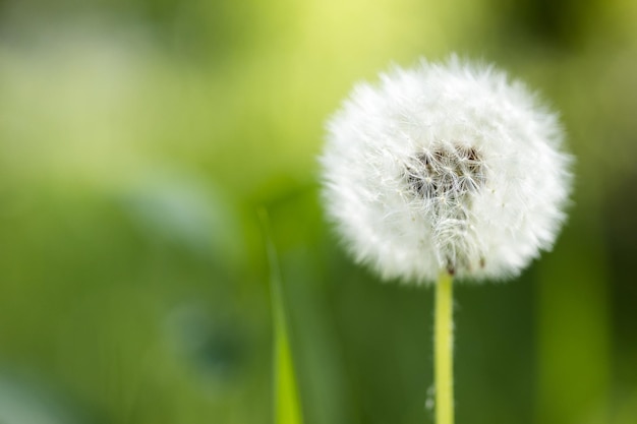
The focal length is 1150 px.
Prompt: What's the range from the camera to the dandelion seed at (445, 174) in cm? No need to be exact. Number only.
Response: 20

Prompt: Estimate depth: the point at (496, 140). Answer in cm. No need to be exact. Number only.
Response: 21

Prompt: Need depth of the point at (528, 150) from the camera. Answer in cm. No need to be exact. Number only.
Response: 21

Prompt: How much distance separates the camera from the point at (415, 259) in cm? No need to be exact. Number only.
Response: 20

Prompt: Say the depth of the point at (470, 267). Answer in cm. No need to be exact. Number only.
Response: 20

